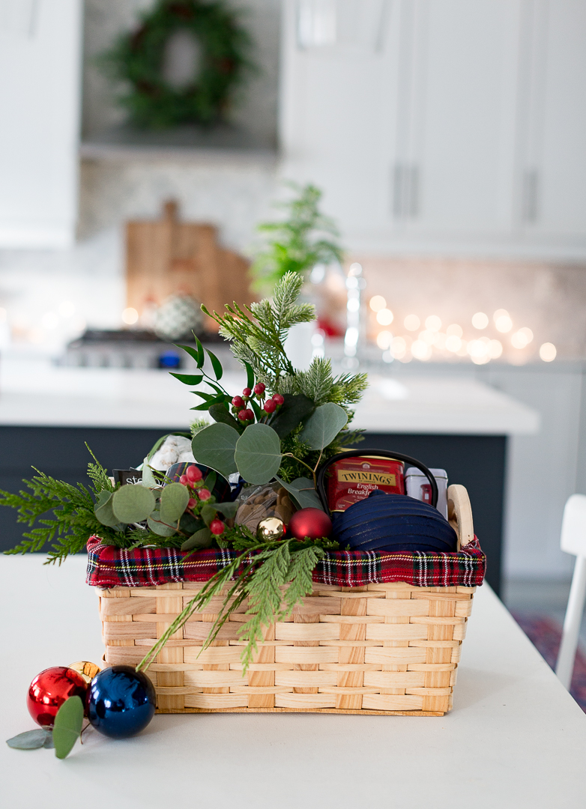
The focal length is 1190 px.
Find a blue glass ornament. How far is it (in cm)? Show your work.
Location: (121, 701)
Edges: (112, 738), (129, 666)
Span in the image = √((129 − 112)² + (738 − 666)²) = 74 px
Physical span ≈ 6.3 cm
Distance from the camera = focal length × physical span ÷ span in the image = 1190 × 6.3 ÷ 74 = 101.3 cm
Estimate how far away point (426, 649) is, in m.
1.08
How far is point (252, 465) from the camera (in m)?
1.06
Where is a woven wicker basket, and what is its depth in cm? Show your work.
Location: (304, 647)
Edges: (107, 657), (463, 637)
Span in the image = √((463 − 107)² + (657 − 637)²) = 357 px
Physical span ≈ 32.5 cm
Distance from the camera = focal length × physical span ÷ span in the image = 1190 × 32.5 ÷ 357 = 108.3 cm
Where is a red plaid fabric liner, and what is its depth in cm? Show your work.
Location: (325, 572)
Edges: (89, 565), (484, 568)
Span in the image = √((484 − 89)² + (568 − 565)²) = 395 px
Physical span ≈ 35.1 cm
Distance from the camera = focal length × physical span ÷ span in the image = 1190 × 35.1 ÷ 395 = 105.7 cm
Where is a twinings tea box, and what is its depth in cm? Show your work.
Location: (362, 479)
Edges: (327, 489), (402, 468)
Span in the image = √((402 − 327)² + (489 − 468)²) = 78 px
Physical span ≈ 7.6 cm
Distance from the camera = focal length × physical span ÷ span in the image = 1190 × 7.6 ÷ 78 = 115.9 cm
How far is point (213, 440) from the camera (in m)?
1.08
